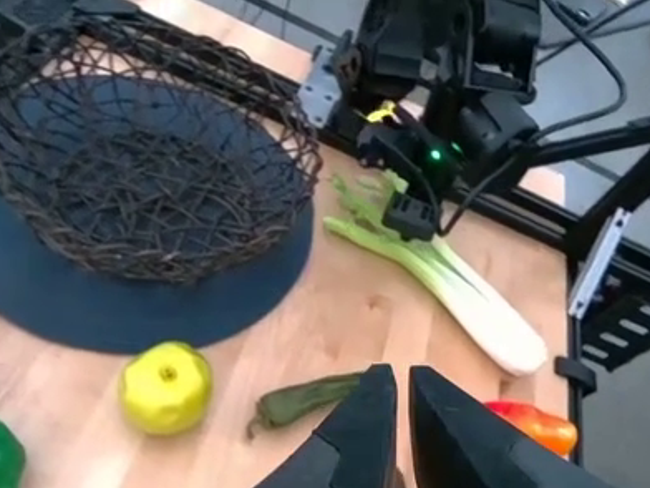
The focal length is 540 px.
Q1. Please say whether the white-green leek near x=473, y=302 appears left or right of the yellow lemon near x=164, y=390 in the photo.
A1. Right.

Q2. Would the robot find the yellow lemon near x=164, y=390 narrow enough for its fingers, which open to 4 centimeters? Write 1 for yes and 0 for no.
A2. 0

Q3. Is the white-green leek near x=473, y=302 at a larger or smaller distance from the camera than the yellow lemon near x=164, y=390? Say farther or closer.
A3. Farther.

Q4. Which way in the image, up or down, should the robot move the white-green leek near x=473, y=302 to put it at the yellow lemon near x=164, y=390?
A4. Down.

